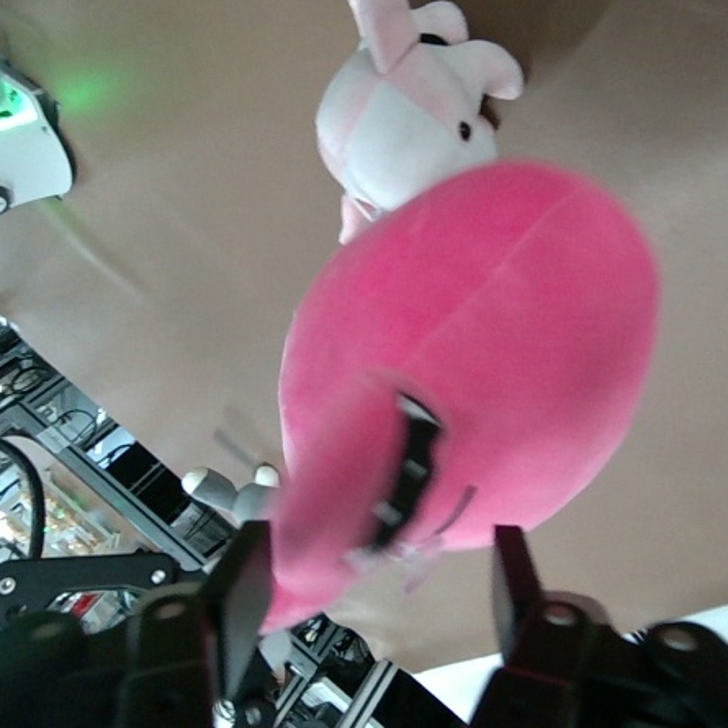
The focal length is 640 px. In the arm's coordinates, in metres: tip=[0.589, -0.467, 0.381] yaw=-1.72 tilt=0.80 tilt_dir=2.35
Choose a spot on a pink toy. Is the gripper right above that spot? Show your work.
Pink toy: pixel (493, 301)
Where the gripper would land: (491, 422)
Error right in the image ≈ -0.015 m
Error up in the image ≈ 0.024 m
Image right, in the arm's axes = (cos(yaw), sin(yaw)) = (cos(-1.72), sin(-1.72)) = (-0.149, -0.989)
Image up, in the arm's axes = (-sin(yaw), cos(yaw)) = (0.989, -0.149)
Move = error right × image right + error up × image up = -0.015 × (-0.149, -0.989) + 0.024 × (0.989, -0.149) = (0.026, 0.011) m
Goal = tip + move = (0.589, -0.467) + (0.026, 0.011) = (0.615, -0.456) m
Length of the move = √(0.026² + 0.011²) = 0.028 m
Lined up (within 0.02 m)? 0.028 ≥ 0.02, so no
